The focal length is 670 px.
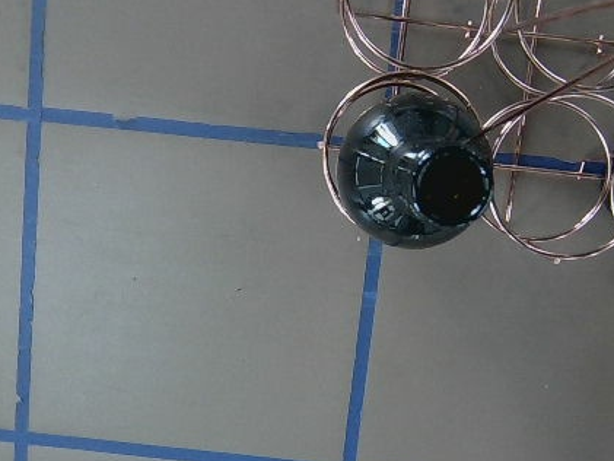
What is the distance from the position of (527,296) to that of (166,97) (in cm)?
28.7

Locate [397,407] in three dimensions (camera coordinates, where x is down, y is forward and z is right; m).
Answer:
(0.130, 0.490, 0.066)

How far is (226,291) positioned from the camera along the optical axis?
19.04 inches

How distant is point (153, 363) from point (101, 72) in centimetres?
21.0

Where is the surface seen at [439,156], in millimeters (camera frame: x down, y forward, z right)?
(-23, 210, 41)

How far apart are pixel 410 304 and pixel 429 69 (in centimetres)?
18.9

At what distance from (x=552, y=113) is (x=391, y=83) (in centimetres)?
12.7

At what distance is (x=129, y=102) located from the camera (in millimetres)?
467

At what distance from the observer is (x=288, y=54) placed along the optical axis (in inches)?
18.01

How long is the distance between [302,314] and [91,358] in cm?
15.9

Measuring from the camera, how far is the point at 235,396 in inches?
19.48

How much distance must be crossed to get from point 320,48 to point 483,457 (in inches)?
12.45

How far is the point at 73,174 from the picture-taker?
1.564ft

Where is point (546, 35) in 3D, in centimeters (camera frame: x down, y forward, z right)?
(-13.0, 44.6, 15.9)

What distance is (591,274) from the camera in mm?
468

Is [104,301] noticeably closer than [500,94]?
No

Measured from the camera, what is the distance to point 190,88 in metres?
0.464

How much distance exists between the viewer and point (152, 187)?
18.71 inches

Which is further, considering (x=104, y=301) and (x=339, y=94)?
(x=104, y=301)

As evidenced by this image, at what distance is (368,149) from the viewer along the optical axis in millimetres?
298
